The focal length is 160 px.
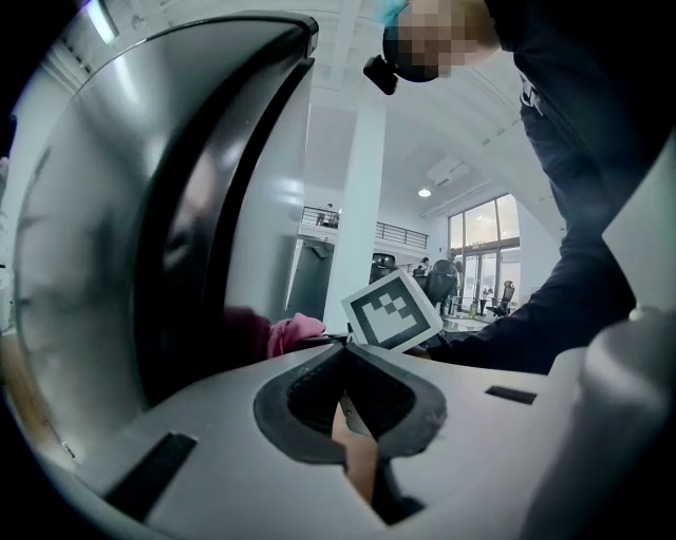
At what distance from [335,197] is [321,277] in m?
6.00

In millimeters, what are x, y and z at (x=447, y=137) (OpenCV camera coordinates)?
(1144, -1389, 1258)

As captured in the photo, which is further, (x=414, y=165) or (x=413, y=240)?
(x=413, y=240)

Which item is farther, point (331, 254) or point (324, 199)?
point (324, 199)

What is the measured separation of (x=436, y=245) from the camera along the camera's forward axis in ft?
22.08

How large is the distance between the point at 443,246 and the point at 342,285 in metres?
7.51

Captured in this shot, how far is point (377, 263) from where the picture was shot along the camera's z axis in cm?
193.9

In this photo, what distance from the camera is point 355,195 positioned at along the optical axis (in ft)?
3.01

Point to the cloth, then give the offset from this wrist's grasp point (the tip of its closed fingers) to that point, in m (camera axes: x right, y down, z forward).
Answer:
(290, 332), offset (-0.065, 0.022, 0.055)

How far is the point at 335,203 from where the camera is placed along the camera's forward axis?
21.432 ft

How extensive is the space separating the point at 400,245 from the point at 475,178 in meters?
4.04

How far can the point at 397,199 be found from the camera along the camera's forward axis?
6.61m

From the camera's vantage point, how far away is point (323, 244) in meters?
1.32

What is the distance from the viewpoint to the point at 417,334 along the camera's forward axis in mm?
110

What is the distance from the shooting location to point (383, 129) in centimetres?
99.4

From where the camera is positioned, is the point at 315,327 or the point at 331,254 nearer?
the point at 315,327

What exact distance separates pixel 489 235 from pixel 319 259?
6182mm

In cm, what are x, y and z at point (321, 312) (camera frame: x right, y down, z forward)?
(-16.9, 40.0, 129.0)
